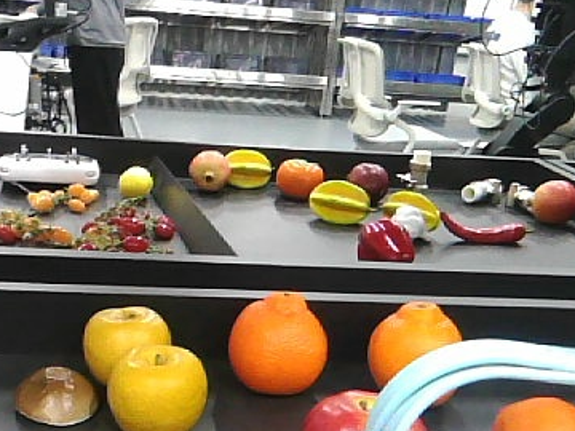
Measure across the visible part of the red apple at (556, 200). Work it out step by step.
Actual span ≈ 7.6 cm
Edges: (556, 181), (556, 224)
Span in the image = 224 − 181 = 43 px
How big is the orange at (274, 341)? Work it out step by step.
Actual span ≈ 9.4 cm
Edges: (255, 303), (299, 391)
Span in the image = √((299 − 255)² + (391 − 303)²) = 98 px
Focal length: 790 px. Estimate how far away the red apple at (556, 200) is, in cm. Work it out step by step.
Depth = focal length × actual span ÷ span in the image = 790 × 7.6 ÷ 43 = 139.6 cm
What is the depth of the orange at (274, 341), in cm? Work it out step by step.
Depth = focal length × actual span ÷ span in the image = 790 × 9.4 ÷ 98 = 75.8 cm
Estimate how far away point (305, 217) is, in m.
1.377
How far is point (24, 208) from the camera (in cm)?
128.4
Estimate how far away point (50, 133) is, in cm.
151.6
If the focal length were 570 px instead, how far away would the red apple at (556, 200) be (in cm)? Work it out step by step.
Depth = focal length × actual span ÷ span in the image = 570 × 7.6 ÷ 43 = 100.7 cm
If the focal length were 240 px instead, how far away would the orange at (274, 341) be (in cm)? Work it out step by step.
Depth = focal length × actual span ÷ span in the image = 240 × 9.4 ÷ 98 = 23.0 cm
